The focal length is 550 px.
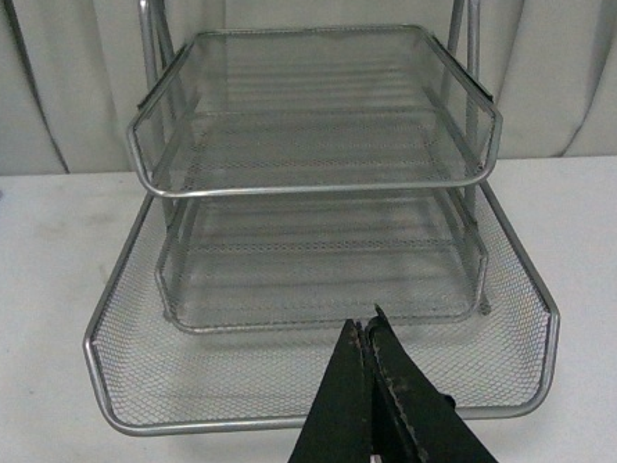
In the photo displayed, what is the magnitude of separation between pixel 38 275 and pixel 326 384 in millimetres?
537

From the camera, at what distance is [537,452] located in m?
0.370

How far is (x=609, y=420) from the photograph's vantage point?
1.284 feet

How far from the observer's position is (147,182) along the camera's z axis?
0.360 meters

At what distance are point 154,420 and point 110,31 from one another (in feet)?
1.522

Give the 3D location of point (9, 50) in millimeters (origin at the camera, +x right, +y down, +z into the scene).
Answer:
(-344, -208, 614)

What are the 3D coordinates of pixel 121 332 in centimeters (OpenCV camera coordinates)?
(-10.8, 5.8, 31.9)

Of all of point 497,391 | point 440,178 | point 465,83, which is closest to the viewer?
point 497,391

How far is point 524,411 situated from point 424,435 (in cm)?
25.0

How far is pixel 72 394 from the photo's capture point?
41.8 cm

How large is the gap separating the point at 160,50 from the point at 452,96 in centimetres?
27.2

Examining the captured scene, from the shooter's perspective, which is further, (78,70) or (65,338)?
(78,70)

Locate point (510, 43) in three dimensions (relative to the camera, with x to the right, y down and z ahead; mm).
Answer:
(237, -221, 641)

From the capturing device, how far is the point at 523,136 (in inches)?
27.76

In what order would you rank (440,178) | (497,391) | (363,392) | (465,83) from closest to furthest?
1. (363,392)
2. (497,391)
3. (440,178)
4. (465,83)

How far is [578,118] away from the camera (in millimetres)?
690

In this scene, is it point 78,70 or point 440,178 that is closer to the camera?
point 440,178

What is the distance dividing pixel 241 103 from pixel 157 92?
0.734 ft

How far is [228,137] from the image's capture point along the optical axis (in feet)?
1.990

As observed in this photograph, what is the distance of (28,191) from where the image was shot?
0.676 meters

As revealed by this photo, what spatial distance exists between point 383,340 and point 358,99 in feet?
1.975

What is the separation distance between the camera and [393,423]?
0.244 ft

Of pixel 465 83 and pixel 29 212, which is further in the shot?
pixel 29 212
